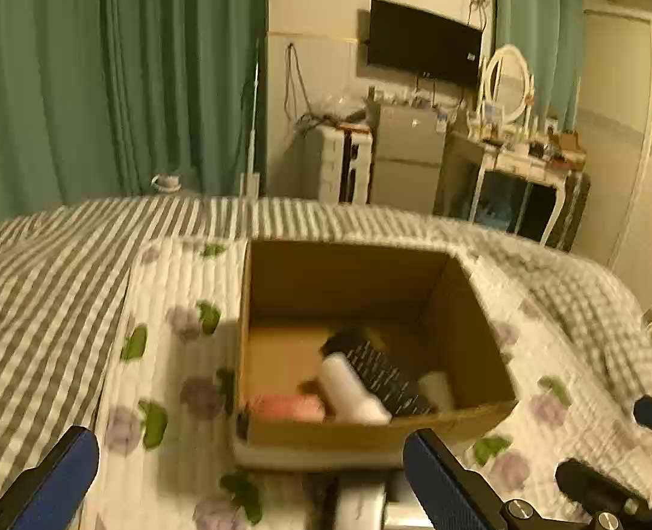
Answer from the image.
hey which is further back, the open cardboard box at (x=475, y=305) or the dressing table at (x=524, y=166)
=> The farther one is the dressing table.
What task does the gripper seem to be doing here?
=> It seems to be putting small items into an open box on the bed, or taking them out of it.
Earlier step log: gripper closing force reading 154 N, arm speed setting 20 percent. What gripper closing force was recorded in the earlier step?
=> The recorded gripper closing force was 154 N.
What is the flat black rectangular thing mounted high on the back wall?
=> It is a flat-screen television.
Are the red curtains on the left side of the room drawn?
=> The curtains on the left are green rather than red, and they are hanging drawn.
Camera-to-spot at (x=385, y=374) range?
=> 34.8 cm, roughly.
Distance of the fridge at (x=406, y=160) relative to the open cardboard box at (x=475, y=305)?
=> Estimated: 171.9 cm.
